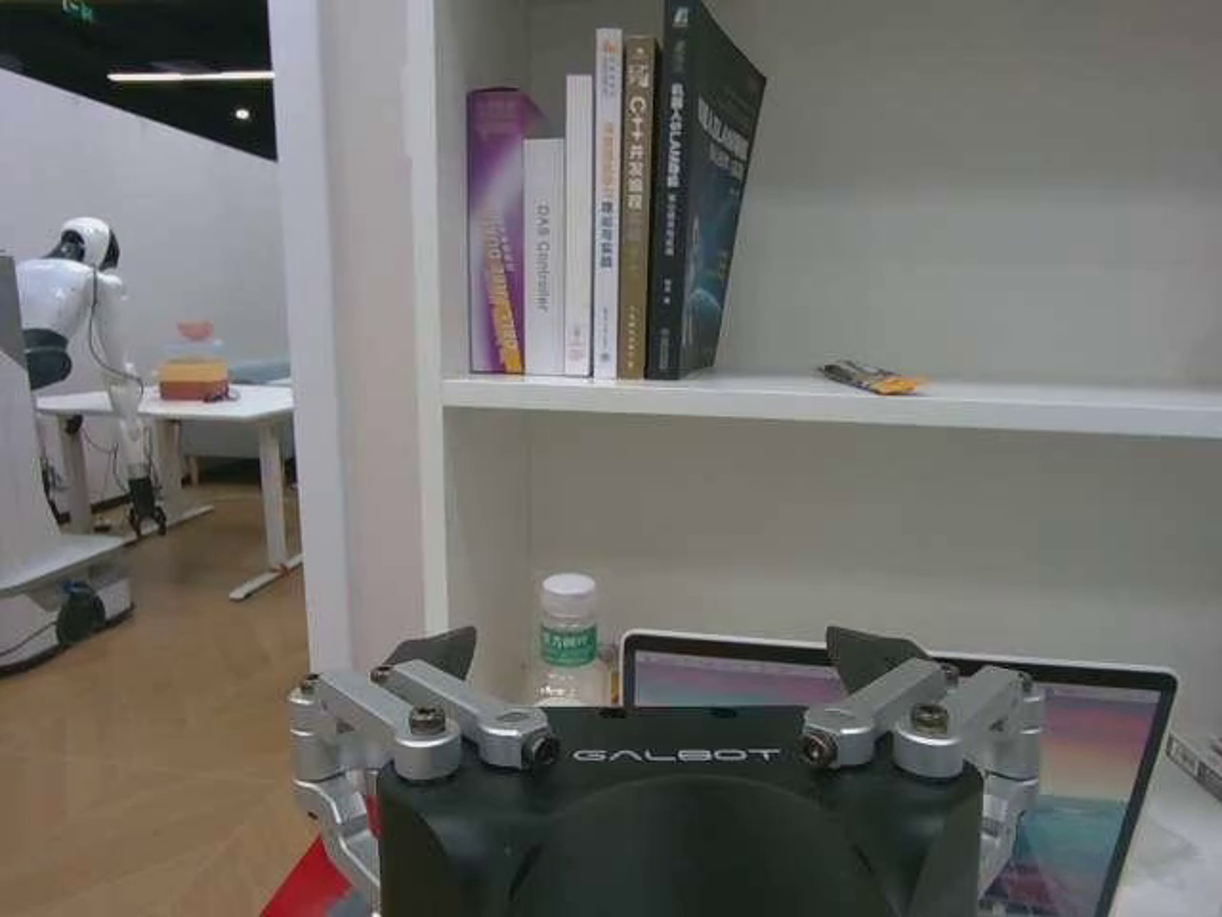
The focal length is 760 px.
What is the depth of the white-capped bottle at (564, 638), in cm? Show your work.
Actual size ~ 4.1 cm
Endpoints: (539, 638), (596, 640)
Size in pixels = sqrt((596 - 539)**2 + (640 - 638)**2) = 57 px
Depth = focal length * actual size / size in pixels = 760 * 4.1 / 57 = 54.7 cm
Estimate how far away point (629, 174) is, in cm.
52.4
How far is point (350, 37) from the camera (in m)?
0.719
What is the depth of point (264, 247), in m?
4.603
